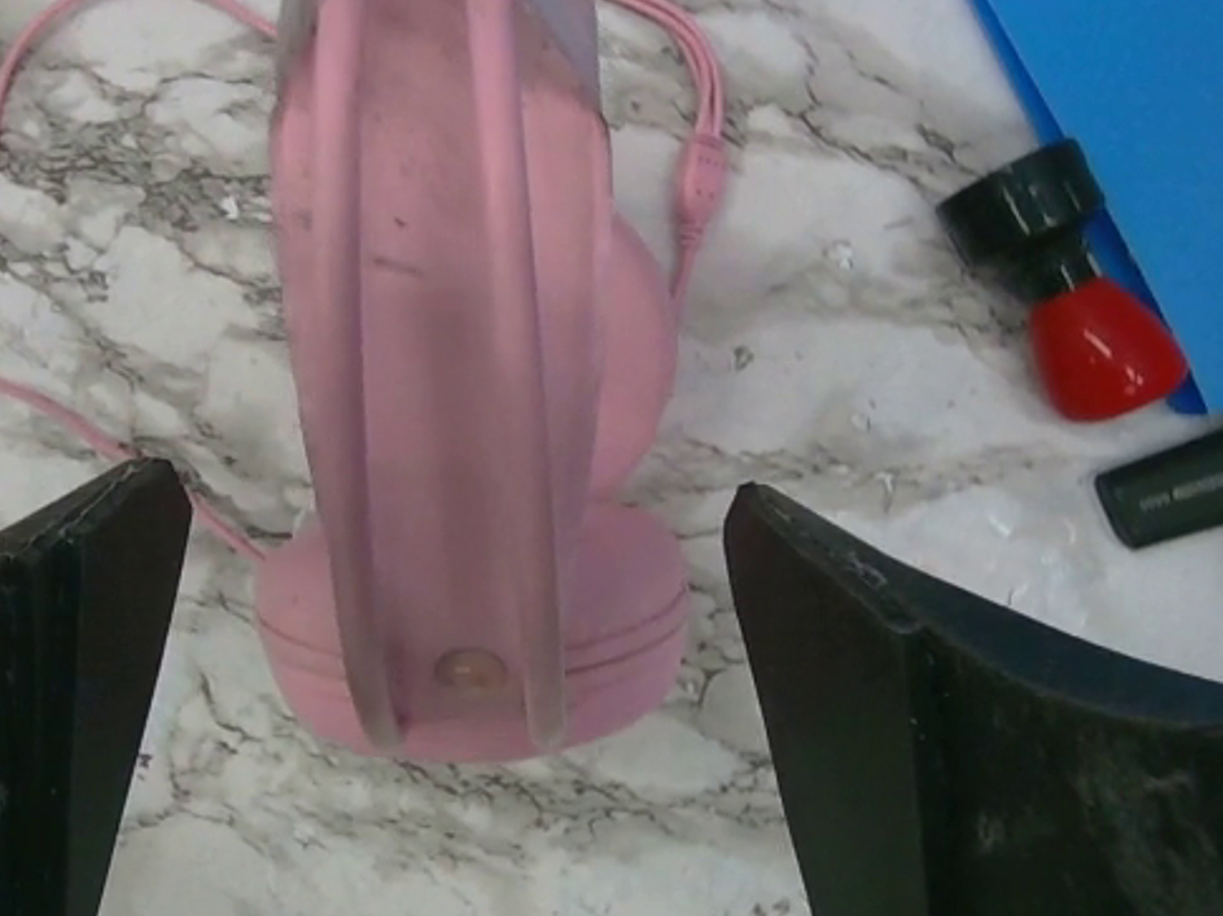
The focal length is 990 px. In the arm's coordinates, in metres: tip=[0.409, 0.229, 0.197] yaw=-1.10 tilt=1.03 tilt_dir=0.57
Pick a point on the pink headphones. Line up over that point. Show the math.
Pink headphones: at (465, 372)
Spot straight below the gripper: (443, 510)
Offset right in the image ≈ 0.007 m
Offset up in the image ≈ 0.019 m
Image right, in the arm's axes = (cos(yaw), sin(yaw)) = (cos(-1.10), sin(-1.10)) = (0.454, -0.891)
Image up, in the arm's axes = (-sin(yaw), cos(yaw)) = (0.891, 0.454)
Move = offset right × image right + offset up × image up = 0.007 × (0.454, -0.891) + 0.019 × (0.891, 0.454) = (0.020, 0.002) m
Goal = tip + move = (0.409, 0.229) + (0.020, 0.002) = (0.429, 0.231) m
Length of the move = √(0.020² + 0.002²) = 0.02010 m
Already lined up (within 0.02 m)? 0.02010 ≥ 0.02, so no
